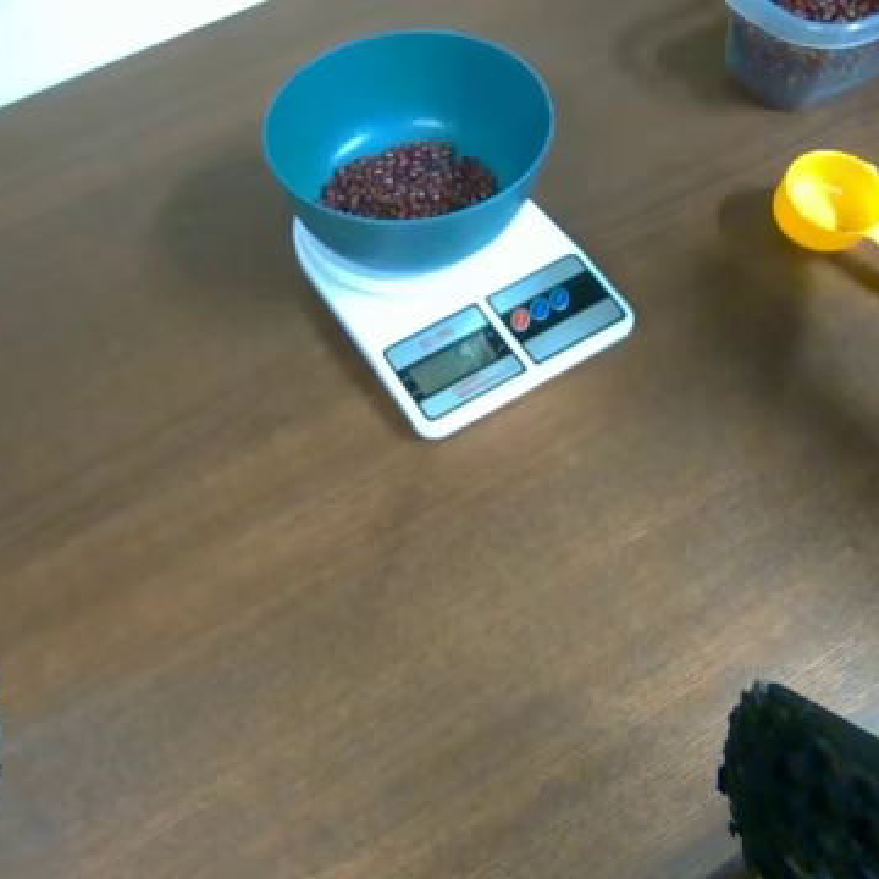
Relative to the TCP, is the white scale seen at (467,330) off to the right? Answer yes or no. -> yes
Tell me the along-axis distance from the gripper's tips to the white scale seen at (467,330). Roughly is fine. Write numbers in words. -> three hundred eighty-seven millimetres
